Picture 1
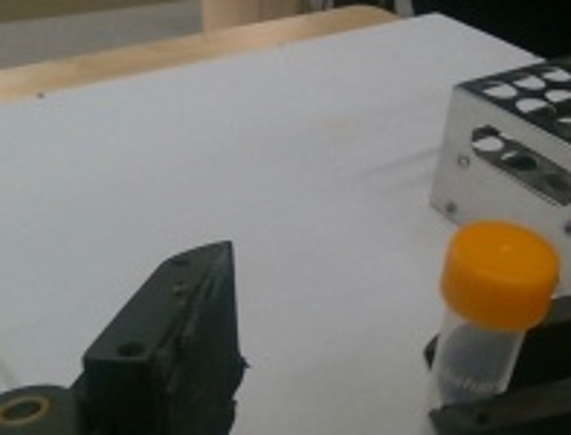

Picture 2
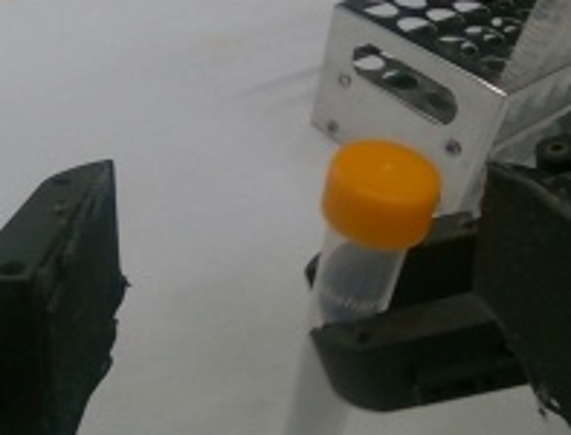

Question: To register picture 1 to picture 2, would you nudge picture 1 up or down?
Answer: up

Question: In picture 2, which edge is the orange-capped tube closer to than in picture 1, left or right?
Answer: left

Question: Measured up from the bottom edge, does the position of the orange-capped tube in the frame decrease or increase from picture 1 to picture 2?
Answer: increase

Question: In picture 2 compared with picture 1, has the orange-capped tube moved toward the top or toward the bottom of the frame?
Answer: toward the top

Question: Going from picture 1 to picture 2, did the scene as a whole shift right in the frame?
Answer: no

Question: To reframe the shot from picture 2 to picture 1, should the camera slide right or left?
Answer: left

